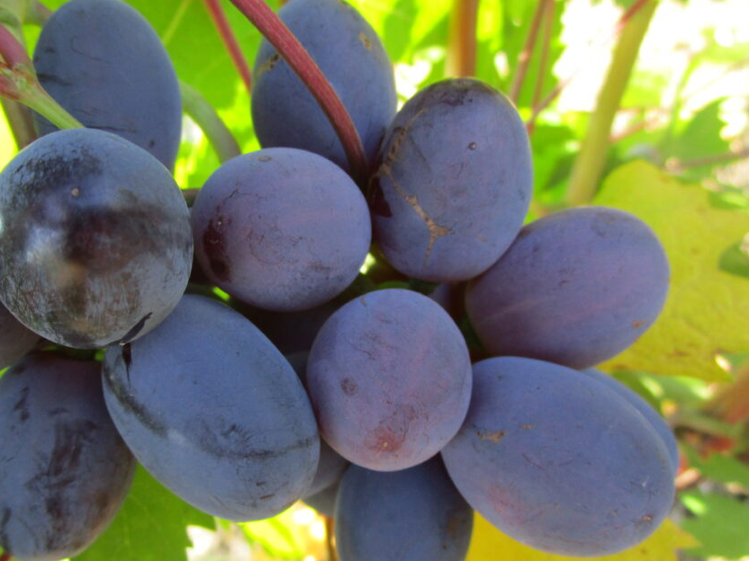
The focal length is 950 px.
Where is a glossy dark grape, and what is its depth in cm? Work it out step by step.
Pixel: (559, 459)
Opposite edges: (471, 405), (661, 520)
Size in pixels = sqrt((661 - 471)**2 + (520 - 405)**2) = 222 px
Real size ~ 2.6 cm
Depth = focal length * real size / size in pixels = 950 * 2.6 / 222 = 11.1 cm
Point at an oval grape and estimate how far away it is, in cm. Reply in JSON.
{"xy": [49, 460], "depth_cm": 11.6}
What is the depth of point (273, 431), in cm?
10.3
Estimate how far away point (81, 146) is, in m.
0.093
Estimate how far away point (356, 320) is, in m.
0.110
